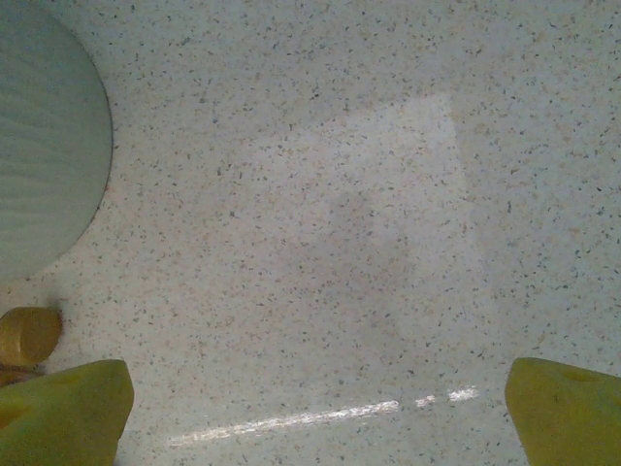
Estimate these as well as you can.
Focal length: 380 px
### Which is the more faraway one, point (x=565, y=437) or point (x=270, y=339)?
point (x=270, y=339)

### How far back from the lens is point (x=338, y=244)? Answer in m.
approximately 0.267 m

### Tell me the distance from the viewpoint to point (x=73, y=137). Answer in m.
approximately 0.238 m

